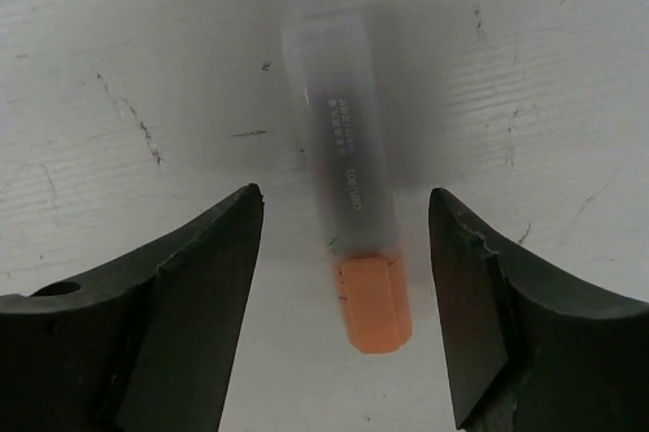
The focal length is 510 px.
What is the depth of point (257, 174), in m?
0.164
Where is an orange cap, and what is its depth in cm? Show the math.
Pixel: (371, 286)
Opposite edges: (343, 308), (407, 300)
Span in pixels = √((407 − 343)² + (308 − 300)²) = 64 px
Actual span ≈ 2.2 cm
Depth = focal length × actual span / span in pixels = 510 × 2.2 / 64 = 17.5 cm
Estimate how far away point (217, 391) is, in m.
0.110
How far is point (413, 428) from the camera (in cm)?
22.1
